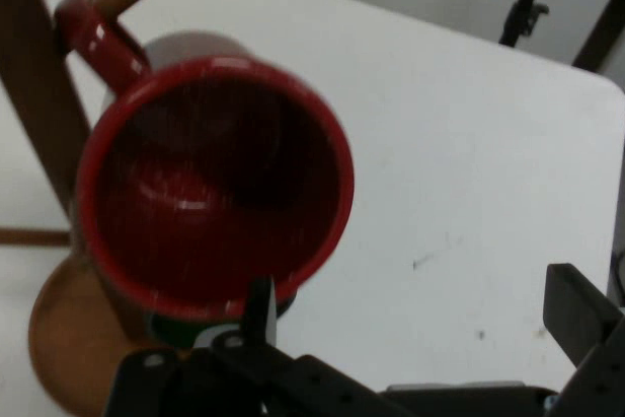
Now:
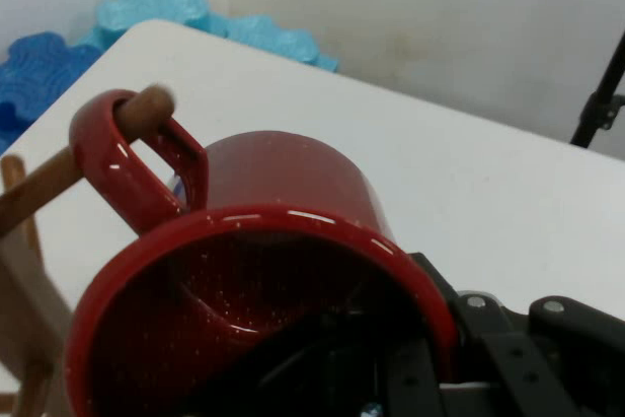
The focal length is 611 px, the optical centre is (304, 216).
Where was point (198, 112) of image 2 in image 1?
[154, 10]
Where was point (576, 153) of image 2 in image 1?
[501, 51]
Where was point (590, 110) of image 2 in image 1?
[512, 17]
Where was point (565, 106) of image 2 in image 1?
[489, 20]
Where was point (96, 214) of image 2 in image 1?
hidden
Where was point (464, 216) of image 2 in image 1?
[405, 106]
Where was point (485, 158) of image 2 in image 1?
[423, 55]
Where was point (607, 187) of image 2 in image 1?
[526, 79]
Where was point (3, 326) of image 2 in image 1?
[57, 147]
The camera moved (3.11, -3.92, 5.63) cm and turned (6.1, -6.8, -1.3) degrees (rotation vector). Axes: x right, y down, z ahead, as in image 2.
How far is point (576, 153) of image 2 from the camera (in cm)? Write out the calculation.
Same point in image 1: (501, 51)
Lens distortion: small
Without the rotation = (501, 51) rotated by (-6.1, 6.8, 1.3) degrees = (582, 119)
Shift in y = 119 - 153 = -34 px
Pixels from centre = 119 - 216 = -97 px
Depth = (focal length · move down - pixels from centre · move ahead) / shift = (611 · (-3.92) - (-97) · 5.63) / (-34) = (-2395.12 - (-546.11)) / (-34) = -1849.01 / (-34) = 54.4 cm
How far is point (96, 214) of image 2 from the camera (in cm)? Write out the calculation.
Same point in image 1: hidden, so can't triangulate
Depth ≈ 50.5 cm
